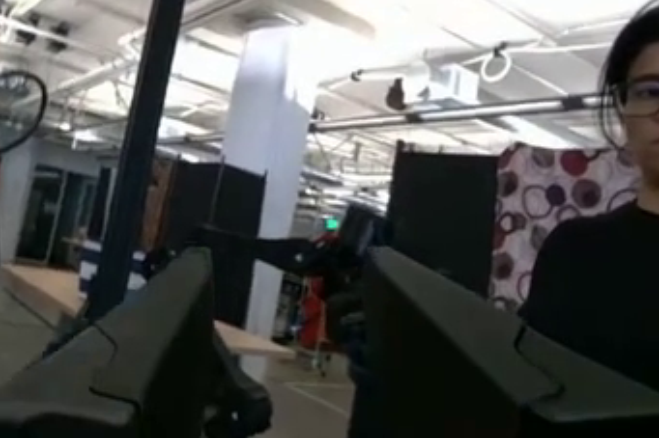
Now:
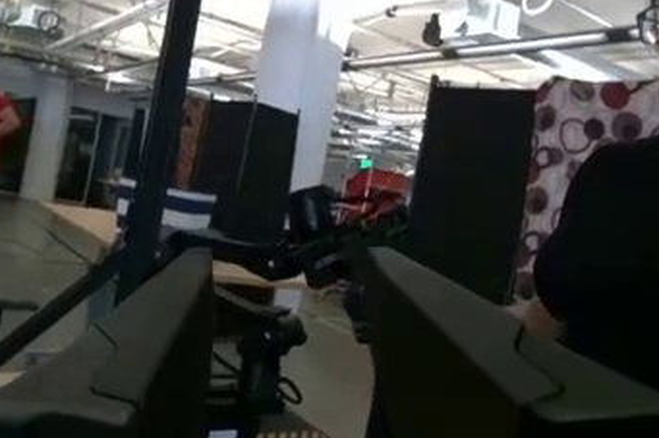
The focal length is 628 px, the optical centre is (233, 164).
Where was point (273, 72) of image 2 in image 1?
[241, 133]
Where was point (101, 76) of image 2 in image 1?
[67, 134]
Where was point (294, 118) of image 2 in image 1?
[261, 180]
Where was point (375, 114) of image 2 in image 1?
[341, 175]
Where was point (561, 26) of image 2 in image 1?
[519, 92]
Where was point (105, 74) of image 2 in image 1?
[71, 132]
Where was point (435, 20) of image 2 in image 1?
[398, 84]
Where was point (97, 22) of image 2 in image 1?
[65, 80]
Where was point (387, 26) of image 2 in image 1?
[352, 89]
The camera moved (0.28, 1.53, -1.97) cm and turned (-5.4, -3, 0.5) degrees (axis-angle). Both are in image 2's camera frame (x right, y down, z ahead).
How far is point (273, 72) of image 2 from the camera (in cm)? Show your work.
In image 1: (241, 133)
Lens distortion: small
With the camera's turn undone = (241, 133) rotated by (5.4, 3, -0.5) degrees = (274, 73)
Shift in x = 274 - 273 = 1 px, too small to triangulate
Depth by eye ≈ 462.4 cm
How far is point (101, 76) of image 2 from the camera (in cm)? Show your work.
In image 1: (67, 134)
Lens distortion: small
With the camera's turn undone = (67, 134) rotated by (5.4, 3, -0.5) degrees = (100, 76)
Shift in x = 100 - 101 = -1 px, too small to triangulate
Depth by eye ≈ 561.0 cm
